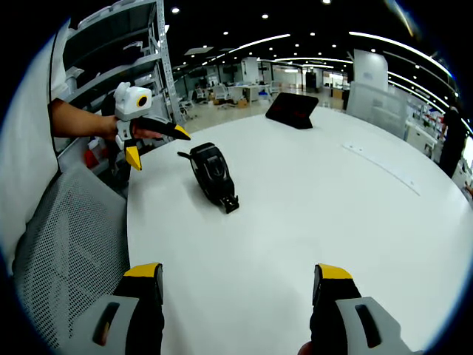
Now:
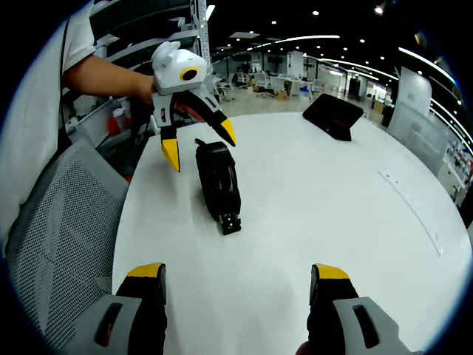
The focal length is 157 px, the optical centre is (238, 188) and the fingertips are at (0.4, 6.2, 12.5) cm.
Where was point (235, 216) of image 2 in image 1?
[232, 196]
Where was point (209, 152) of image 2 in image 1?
[201, 151]
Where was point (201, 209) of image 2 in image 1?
[200, 200]
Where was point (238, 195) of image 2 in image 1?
[231, 180]
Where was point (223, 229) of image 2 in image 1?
[226, 208]
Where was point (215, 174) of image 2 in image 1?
[212, 164]
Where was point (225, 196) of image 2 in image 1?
[221, 180]
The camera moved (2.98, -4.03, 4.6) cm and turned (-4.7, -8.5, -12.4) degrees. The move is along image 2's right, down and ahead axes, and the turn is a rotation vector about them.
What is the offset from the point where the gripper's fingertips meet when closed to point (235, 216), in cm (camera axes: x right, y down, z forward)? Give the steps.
Same point in image 1: (232, 196)
Lens distortion: small
With the camera's turn undone = (232, 196) rotated by (4.7, 8.5, 12.4) degrees = (255, 184)
Disparity in y = 184 - 216 = -32 px
Pixels from centre = 184 - 188 = -4 px
Depth = (focal length * move down - pixels from centre * move ahead) / disparity = (157 * (-4.03) - (-4) * 4.6) / (-32) = (-632.71 - (-18.4)) / (-32) = -614.31 / (-32) = 19.2 cm
Right of the camera = (x - centre x) * depth / focal length = (235 - 238) * 19.2 / 157 = -0.4 cm
Down from the camera = (y - centre y) * depth / focal length = (216 - 188) * 19.2 / 157 = 3.4 cm
Offset = (right, down, depth) - fingertips = (-0.4, 3.4, 19.2) - (0.4, 6.2, 12.5) = (-0.8, -2.8, 6.7) cm
Would the fingertips close on that exact spot? no
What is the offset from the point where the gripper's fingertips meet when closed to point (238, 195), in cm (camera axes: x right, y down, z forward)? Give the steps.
Same point in image 1: (231, 180)
Lens distortion: small
With the camera's turn undone = (231, 180) rotated by (4.7, 8.5, 12.4) degrees = (258, 168)
Disparity in y = 168 - 195 = -27 px
Pixels from centre = 168 - 188 = -20 px
Depth = (focal length * move down - pixels from centre * move ahead) / disparity = (157 * (-4.03) - (-20) * 4.6) / (-27) = (-632.71 - (-92)) / (-27) = -540.71 / (-27) = 20.0 cm
Right of the camera = (x - centre x) * depth / focal length = (238 - 238) * 20.0 / 157 = 0.0 cm
Down from the camera = (y - centre y) * depth / focal length = (195 - 188) * 20.0 / 157 = 0.9 cm
Offset = (right, down, depth) - fingertips = (0.0, 0.9, 20.0) - (0.4, 6.2, 12.5) = (-0.4, -5.3, 7.5) cm
Would the fingertips close on that exact spot? no
